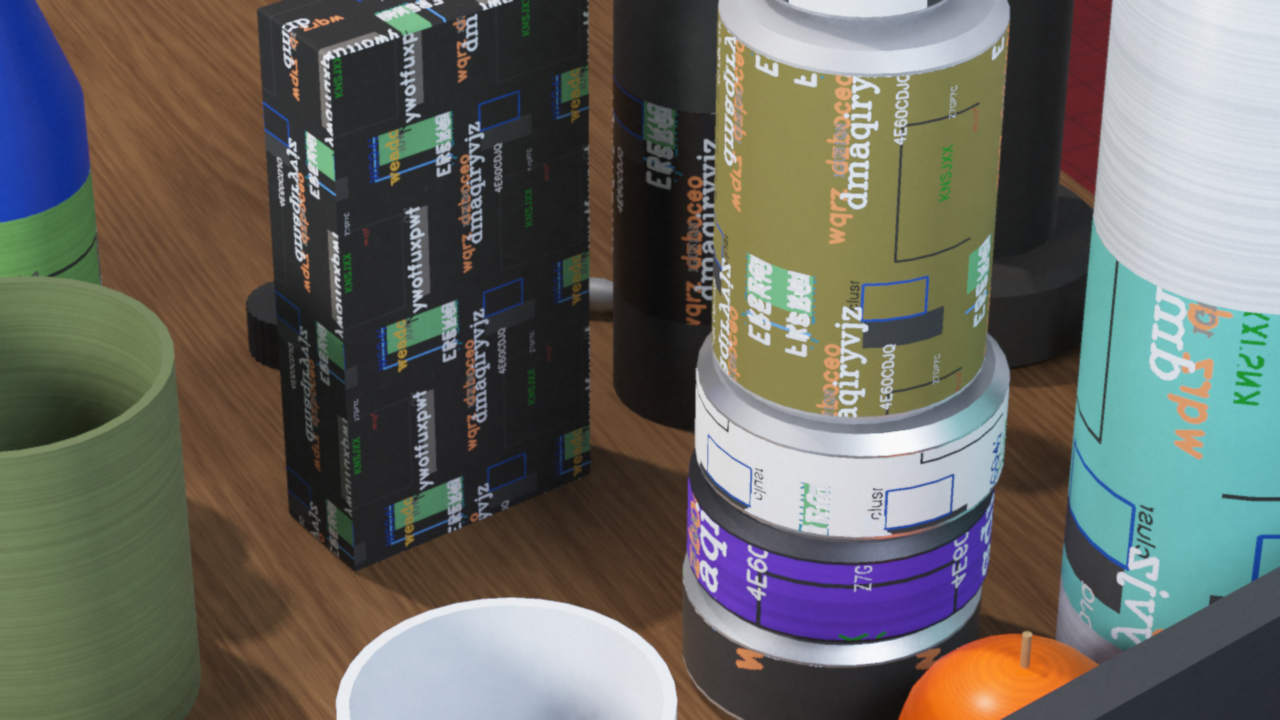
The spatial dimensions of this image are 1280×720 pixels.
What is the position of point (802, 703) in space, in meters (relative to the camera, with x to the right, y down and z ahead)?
(0.045, 0.095, 0.921)

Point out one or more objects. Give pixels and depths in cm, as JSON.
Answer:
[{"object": "can", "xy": [855, 206], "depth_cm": 83.8}]

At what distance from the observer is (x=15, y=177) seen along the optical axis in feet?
3.084

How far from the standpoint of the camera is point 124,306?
92.2 cm

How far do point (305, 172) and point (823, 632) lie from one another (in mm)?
195

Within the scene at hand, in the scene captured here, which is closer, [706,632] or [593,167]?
[706,632]

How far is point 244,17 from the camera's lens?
1.308 m

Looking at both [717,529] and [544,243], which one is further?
[544,243]

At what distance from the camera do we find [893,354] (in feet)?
2.832

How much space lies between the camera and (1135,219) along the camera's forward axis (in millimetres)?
841

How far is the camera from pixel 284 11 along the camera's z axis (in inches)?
36.54

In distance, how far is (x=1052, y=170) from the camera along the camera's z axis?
108.2 centimetres

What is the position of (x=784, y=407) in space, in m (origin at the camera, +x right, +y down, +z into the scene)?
(0.038, 0.012, 0.877)

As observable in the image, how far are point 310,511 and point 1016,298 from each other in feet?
0.786

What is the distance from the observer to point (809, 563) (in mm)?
895

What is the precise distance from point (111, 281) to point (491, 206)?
0.729 feet

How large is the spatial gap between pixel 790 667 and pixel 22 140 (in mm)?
260

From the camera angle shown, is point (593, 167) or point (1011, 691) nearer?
point (1011, 691)
